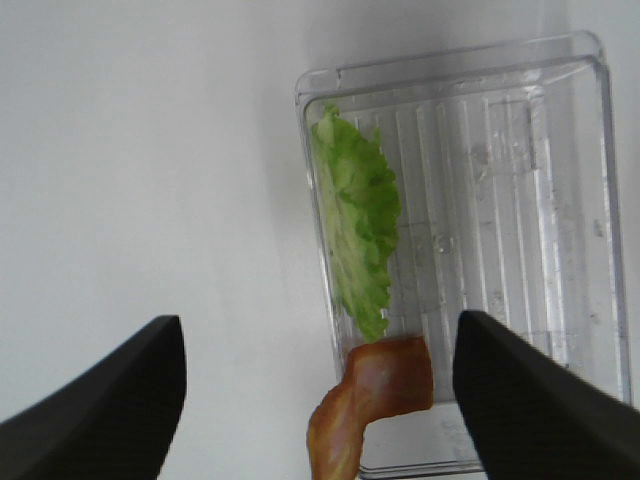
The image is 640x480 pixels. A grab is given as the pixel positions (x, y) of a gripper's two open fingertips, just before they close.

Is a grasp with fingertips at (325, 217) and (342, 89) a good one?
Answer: No

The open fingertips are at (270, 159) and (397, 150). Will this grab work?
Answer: Yes

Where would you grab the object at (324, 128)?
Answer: [[303, 176], [369, 165]]

